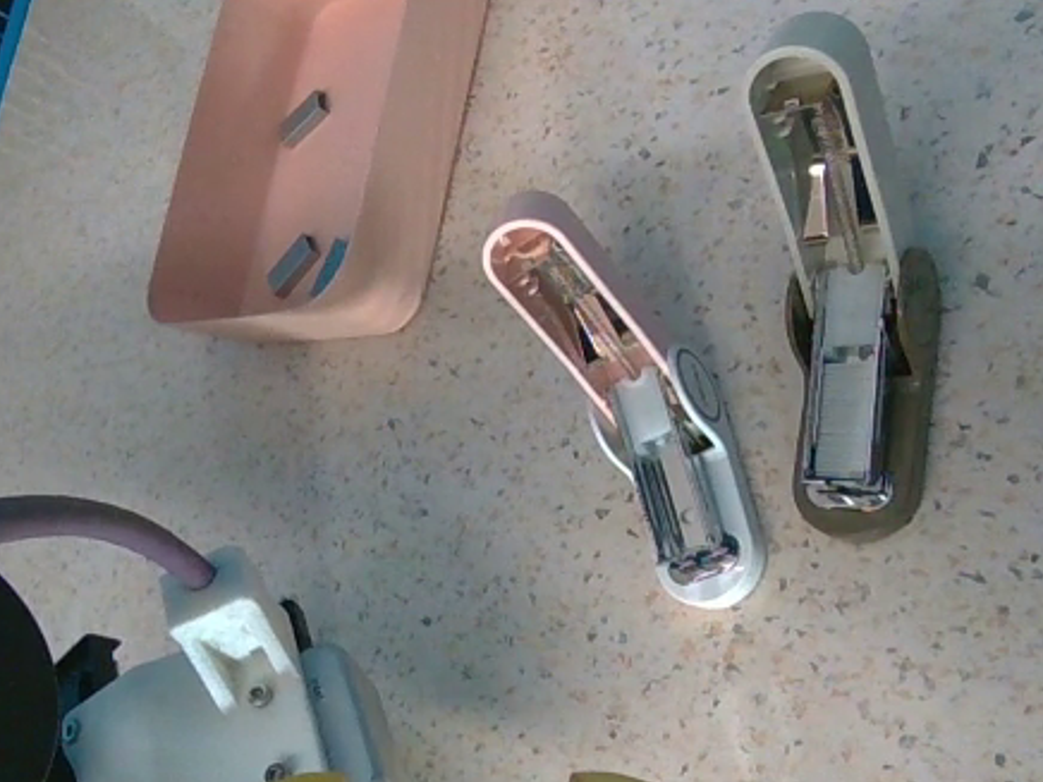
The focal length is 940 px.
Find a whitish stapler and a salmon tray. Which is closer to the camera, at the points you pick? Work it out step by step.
Whitish stapler: pixel (848, 319), depth ≈ 21.1 cm
Salmon tray: pixel (429, 104), depth ≈ 32.8 cm
Compare the depths: 21.1 < 32.8
Answer: whitish stapler
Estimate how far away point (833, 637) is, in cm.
21.6
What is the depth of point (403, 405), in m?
0.334
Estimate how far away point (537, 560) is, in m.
0.279
